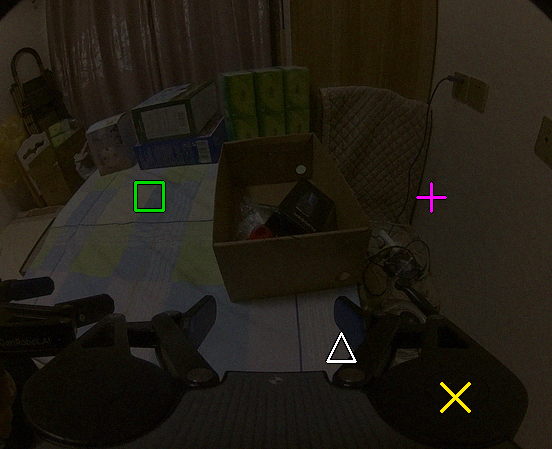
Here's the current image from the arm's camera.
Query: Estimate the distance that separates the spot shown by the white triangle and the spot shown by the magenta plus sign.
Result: 0.739 m
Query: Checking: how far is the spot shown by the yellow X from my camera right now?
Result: 0.040 m
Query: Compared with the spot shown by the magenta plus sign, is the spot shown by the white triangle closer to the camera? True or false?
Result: true
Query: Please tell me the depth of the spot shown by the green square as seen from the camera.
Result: 0.646 m
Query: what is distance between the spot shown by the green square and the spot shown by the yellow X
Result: 0.737 m
